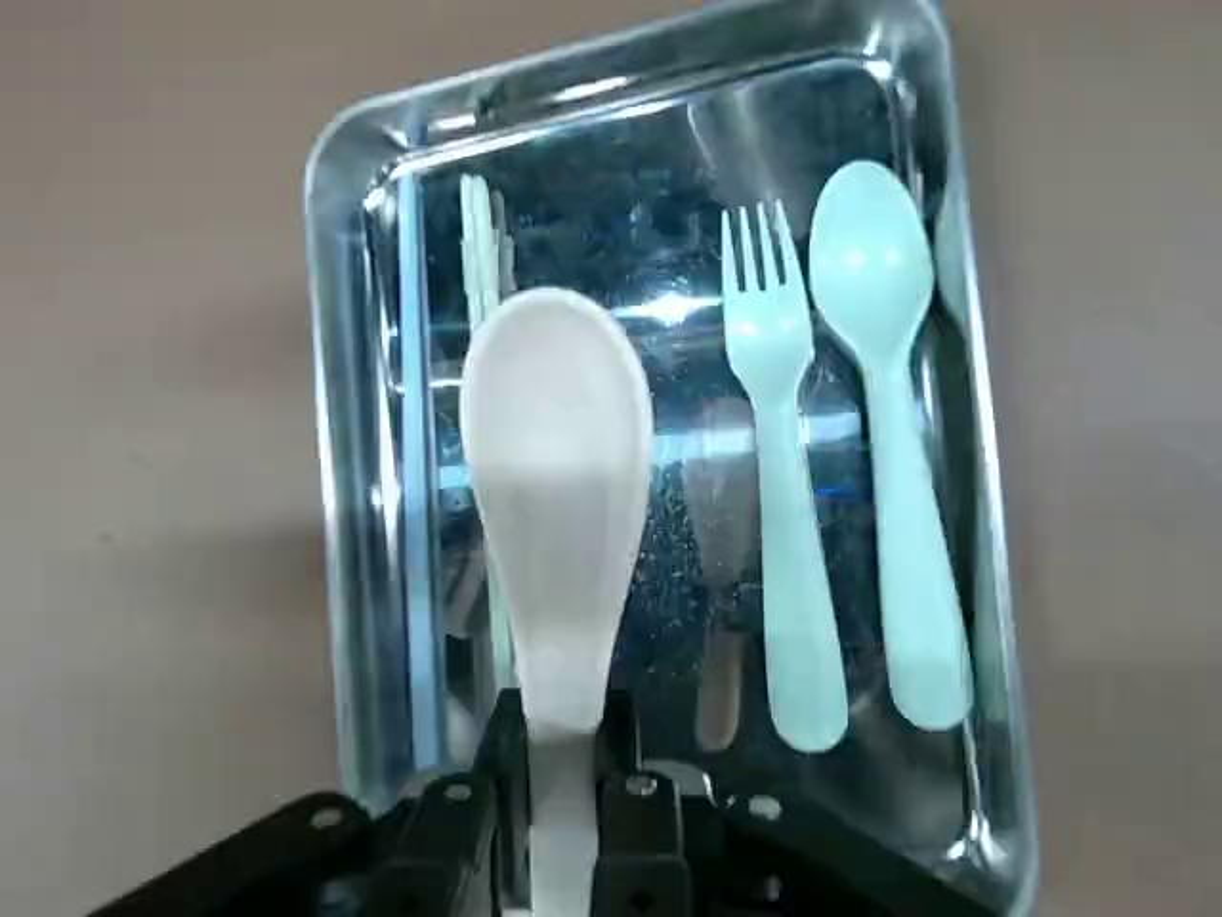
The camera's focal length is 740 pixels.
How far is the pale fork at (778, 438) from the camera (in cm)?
22.0
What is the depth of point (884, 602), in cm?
20.9
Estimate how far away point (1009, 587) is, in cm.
18.7
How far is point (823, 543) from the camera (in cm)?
21.7
